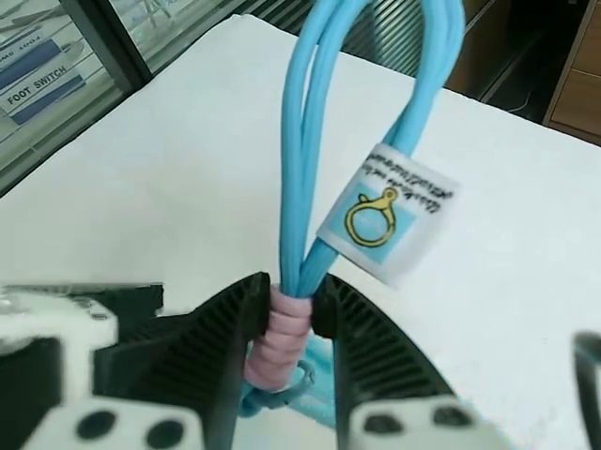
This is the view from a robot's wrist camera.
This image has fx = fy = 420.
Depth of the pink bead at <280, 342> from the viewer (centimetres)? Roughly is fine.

13 cm

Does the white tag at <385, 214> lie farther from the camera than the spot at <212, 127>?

no

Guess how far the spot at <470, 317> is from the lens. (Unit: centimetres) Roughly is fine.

36 cm

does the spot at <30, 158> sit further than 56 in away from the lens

no

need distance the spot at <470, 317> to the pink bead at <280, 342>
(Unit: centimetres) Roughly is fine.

27 cm

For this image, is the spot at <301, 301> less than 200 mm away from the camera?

yes

